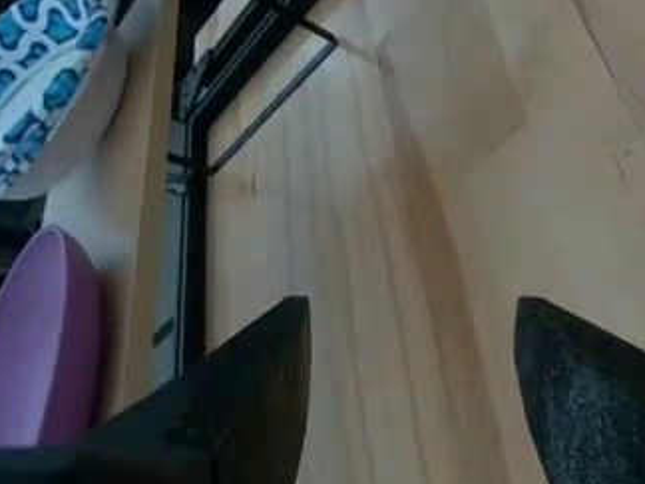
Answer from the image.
Can you measure the point at (385, 419) to the point at (327, 80) (inches)? Answer: 11.4 in
Which one is closer to the lens, the point at (245, 361) or the point at (138, 315), in this image? Answer: The point at (245, 361)
I want to know how far the point at (367, 46) is from the camera. (in inches) Answer: 19.3 in
Is it the case that the point at (385, 419) is closer to the camera than the point at (327, 80)? Answer: Yep
Out of the point at (584, 208) and the point at (182, 329), which is closer in? Answer: The point at (584, 208)
I want to know how far the point at (245, 361) is from the point at (182, 329). (in inches) Answer: 19.4 in
What distance separates the point at (138, 315) from the point at (584, 208) (inches)? Answer: 8.2 in
